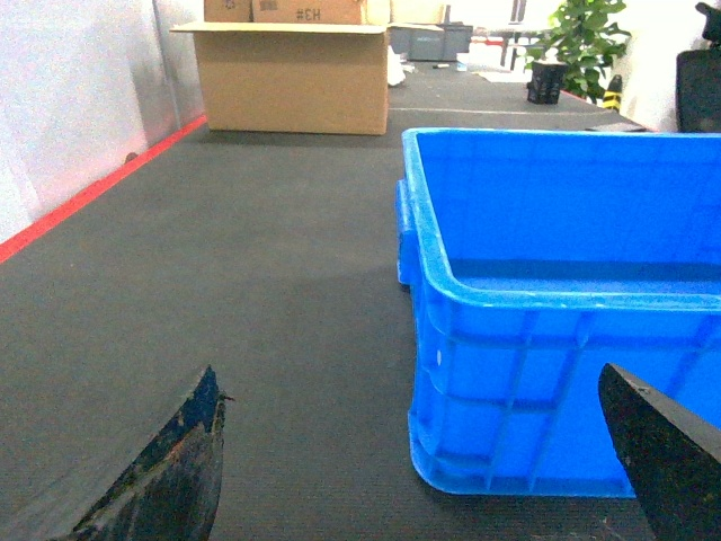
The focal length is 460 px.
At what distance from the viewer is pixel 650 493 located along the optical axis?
8.7 centimetres

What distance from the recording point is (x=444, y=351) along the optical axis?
253 millimetres

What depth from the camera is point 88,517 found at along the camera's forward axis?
0.066 metres

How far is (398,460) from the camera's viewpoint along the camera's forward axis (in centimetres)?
34.2

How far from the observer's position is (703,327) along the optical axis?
229mm

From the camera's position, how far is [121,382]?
407 mm

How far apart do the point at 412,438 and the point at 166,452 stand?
0.287 metres

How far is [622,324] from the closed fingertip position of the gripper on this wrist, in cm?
17.5

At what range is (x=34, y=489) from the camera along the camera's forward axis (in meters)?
0.306

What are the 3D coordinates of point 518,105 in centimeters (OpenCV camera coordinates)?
(49.7, -59.3, 154.1)

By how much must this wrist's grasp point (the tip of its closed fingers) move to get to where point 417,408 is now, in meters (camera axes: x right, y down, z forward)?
(0.025, 0.071, 0.233)

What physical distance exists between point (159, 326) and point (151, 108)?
0.774 meters

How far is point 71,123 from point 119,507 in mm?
926

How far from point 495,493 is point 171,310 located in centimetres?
37.7

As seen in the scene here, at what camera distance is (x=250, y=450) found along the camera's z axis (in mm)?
347

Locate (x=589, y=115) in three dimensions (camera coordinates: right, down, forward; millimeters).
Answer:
(673, -509, 1404)

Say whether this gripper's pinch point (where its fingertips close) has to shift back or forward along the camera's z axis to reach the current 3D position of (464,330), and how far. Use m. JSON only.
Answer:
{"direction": "forward", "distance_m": 0.138}

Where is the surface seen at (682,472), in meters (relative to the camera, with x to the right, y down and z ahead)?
(0.053, 0.033, 0.078)

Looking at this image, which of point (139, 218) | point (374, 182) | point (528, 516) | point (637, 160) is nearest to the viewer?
point (528, 516)

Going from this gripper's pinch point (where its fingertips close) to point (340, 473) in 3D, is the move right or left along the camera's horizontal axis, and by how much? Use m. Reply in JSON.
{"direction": "left", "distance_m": 0.031}

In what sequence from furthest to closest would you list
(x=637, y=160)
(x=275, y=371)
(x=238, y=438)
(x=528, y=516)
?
(x=637, y=160)
(x=275, y=371)
(x=238, y=438)
(x=528, y=516)

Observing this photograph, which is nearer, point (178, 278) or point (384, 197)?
point (178, 278)

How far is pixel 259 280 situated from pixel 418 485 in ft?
1.061

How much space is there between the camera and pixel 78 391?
397mm

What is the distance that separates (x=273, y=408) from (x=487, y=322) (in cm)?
22.3

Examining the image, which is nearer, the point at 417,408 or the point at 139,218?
the point at 417,408

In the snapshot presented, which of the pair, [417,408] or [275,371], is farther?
[275,371]
